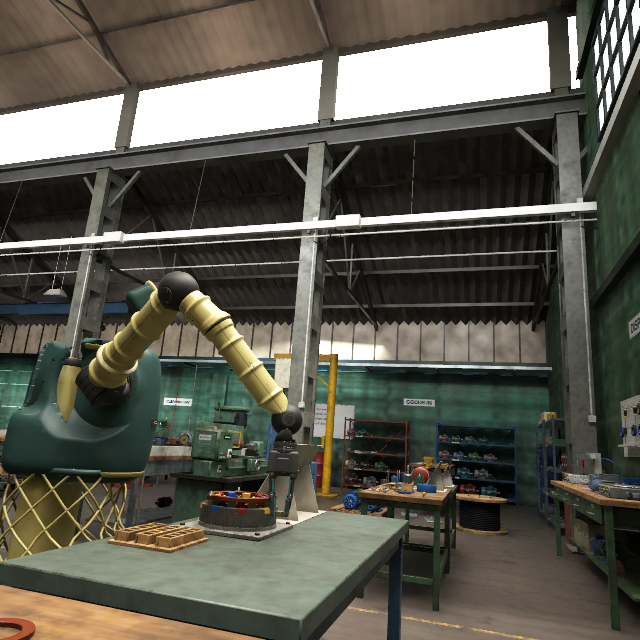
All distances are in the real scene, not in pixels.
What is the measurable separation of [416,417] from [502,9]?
29.576 ft

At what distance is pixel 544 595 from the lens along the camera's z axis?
4205 mm

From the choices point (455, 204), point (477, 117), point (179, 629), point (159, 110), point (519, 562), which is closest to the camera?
point (179, 629)

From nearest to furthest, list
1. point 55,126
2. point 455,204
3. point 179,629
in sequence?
point 179,629, point 455,204, point 55,126

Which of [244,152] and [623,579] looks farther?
[244,152]

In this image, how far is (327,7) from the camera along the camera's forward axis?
358.42 inches

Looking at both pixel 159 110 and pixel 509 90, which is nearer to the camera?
pixel 509 90

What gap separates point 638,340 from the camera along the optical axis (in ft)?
17.126

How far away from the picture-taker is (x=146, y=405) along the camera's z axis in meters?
1.832

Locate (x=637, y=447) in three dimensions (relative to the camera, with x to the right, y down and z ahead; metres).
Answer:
(3.305, 1.327, 5.202)

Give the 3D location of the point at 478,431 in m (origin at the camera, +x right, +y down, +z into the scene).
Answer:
(3.937, 2.769, 12.413)

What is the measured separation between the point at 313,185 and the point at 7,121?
28.923 feet

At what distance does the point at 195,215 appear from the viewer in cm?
1171.6

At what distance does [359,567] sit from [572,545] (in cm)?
673.8

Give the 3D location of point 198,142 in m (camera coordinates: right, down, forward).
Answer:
(-2.379, -3.476, 9.788)

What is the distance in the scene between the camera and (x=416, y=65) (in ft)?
30.206

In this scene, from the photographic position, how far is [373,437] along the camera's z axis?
12.505 m

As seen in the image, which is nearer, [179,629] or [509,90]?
[179,629]

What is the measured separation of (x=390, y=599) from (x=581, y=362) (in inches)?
228.61

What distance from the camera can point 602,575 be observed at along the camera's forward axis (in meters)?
5.105

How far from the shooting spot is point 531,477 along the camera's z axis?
38.763 ft

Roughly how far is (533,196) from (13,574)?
10382 millimetres

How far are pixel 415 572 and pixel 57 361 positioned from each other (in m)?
4.078
